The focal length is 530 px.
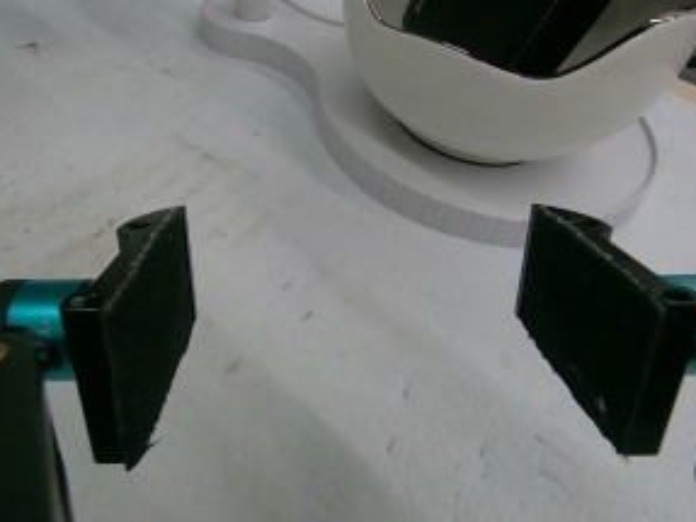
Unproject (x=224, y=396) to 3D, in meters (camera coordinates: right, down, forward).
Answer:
(-0.038, 0.042, 0.159)

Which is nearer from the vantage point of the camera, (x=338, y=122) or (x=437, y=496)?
(x=437, y=496)

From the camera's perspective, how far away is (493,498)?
152 millimetres

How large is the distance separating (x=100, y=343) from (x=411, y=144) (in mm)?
187

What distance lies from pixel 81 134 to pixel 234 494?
174 millimetres

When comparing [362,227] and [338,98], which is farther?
[338,98]

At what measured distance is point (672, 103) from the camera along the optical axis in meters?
0.33

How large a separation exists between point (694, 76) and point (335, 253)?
81.15 inches

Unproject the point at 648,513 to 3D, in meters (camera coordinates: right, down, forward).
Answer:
(0.087, 0.073, 0.157)

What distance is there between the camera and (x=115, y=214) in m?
0.20

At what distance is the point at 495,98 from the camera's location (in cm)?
18.2

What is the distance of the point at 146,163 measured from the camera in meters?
0.22

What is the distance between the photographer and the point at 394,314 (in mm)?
190

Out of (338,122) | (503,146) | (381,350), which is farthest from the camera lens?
(338,122)

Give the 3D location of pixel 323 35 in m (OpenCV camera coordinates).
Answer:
(-0.014, -0.125, 0.293)

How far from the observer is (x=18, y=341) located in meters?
0.07

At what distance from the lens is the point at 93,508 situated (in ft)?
0.44

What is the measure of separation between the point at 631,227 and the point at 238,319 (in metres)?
0.18

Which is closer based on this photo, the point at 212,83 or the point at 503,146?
the point at 503,146

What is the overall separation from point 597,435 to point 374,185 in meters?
0.12

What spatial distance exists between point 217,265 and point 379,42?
100mm

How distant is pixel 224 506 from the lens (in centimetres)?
13.9

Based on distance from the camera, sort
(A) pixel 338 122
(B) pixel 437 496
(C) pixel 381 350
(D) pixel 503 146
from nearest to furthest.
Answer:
(B) pixel 437 496
(C) pixel 381 350
(D) pixel 503 146
(A) pixel 338 122
